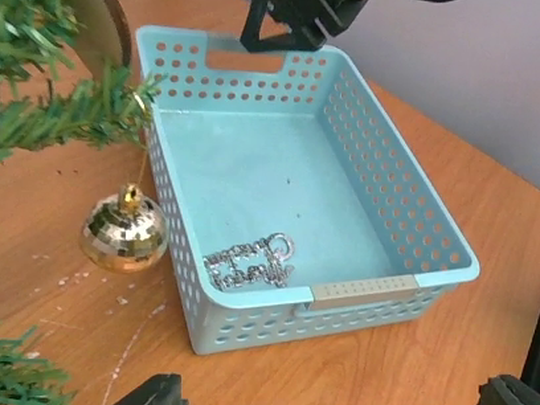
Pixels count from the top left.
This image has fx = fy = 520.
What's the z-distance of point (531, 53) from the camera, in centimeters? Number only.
62.6
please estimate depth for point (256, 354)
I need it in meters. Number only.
0.368
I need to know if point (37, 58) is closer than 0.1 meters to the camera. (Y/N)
N
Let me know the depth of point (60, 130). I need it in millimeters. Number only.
200
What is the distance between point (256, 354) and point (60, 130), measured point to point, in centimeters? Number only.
22.5
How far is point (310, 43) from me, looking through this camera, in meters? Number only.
0.397
